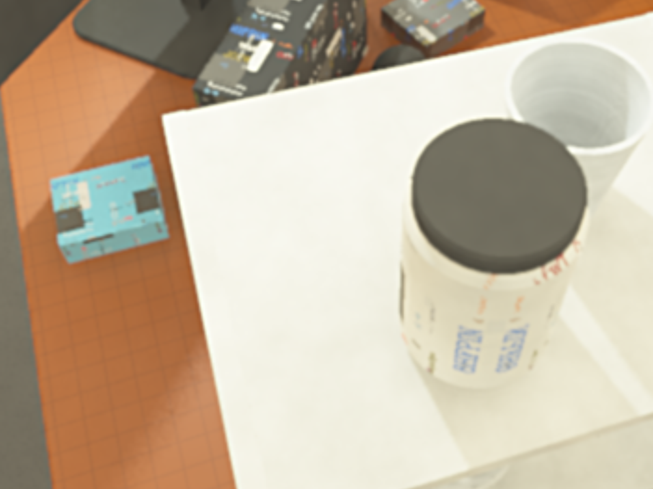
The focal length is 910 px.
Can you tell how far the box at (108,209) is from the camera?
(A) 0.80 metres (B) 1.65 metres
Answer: (A)
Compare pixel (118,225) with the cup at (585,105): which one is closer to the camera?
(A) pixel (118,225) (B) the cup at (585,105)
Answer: (B)
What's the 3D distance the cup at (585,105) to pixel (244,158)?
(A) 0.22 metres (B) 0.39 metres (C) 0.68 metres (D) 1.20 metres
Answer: (A)
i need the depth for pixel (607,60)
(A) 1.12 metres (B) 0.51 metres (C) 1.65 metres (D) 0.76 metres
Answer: (B)
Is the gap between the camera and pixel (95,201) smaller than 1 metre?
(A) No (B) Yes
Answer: (B)
